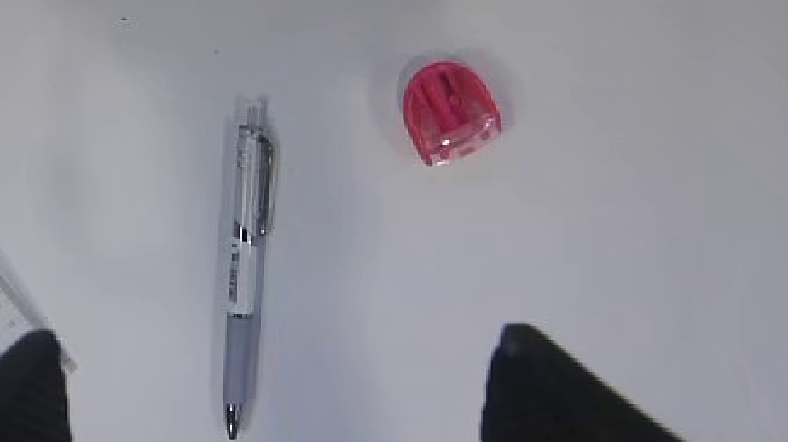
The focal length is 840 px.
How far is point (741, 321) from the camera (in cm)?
34.5
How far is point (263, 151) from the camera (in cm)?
37.1
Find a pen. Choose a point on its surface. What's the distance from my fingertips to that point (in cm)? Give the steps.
Where the fingertips would meet: pixel (270, 351), depth ≈ 12.1 cm
Pen: pixel (253, 144), depth ≈ 36.9 cm
Forward = object depth − fingertip depth = 36.9 − 12.1 = 24.8 cm
Right of the fingertips ≈ -1.0 cm
Down from the fingertips ≈ -3.9 cm
Total distance = √(forward² + right² + down²) = √(24.8² + (-1.0)² + (-3.9)²) = 25.1 cm
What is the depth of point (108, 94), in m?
0.390
